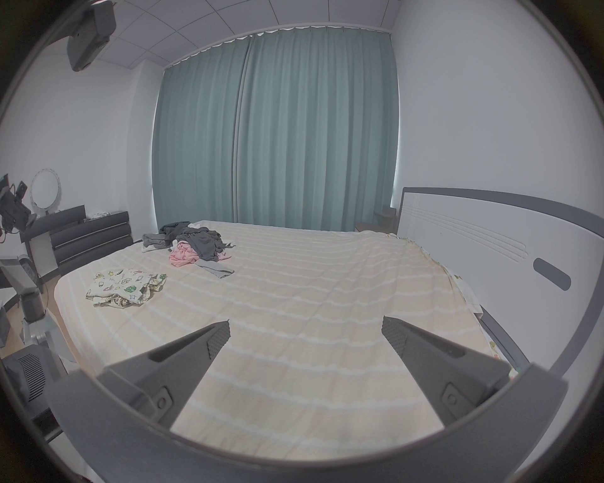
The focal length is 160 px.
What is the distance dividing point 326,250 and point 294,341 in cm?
65.0

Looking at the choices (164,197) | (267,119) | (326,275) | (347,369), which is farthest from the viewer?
(164,197)

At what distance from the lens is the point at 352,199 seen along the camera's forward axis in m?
1.65

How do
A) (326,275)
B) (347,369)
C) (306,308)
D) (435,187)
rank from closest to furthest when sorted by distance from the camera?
(347,369) < (306,308) < (326,275) < (435,187)

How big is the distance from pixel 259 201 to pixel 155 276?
53.34 inches

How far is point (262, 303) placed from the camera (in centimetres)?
49.6

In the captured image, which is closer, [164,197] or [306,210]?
[306,210]

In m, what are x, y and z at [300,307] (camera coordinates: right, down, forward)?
(-0.003, 0.207, 0.492)

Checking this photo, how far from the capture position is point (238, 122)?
1503mm

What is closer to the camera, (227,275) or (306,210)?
(227,275)

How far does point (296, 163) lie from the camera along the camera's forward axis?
157.8cm

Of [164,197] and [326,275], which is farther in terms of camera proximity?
[164,197]

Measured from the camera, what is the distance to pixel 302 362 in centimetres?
30.9

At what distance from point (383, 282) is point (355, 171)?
4.407 ft

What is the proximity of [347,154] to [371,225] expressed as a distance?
776mm

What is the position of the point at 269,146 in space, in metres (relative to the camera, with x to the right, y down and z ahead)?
(-0.345, -1.000, 1.560)

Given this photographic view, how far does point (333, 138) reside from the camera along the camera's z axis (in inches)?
57.04

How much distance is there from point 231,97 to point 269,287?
2.13m

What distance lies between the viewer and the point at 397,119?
127.5 cm

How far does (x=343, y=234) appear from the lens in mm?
1318

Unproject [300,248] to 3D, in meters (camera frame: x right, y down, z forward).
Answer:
(-0.007, 0.043, 0.992)

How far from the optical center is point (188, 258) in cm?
69.5

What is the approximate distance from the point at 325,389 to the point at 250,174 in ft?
6.11
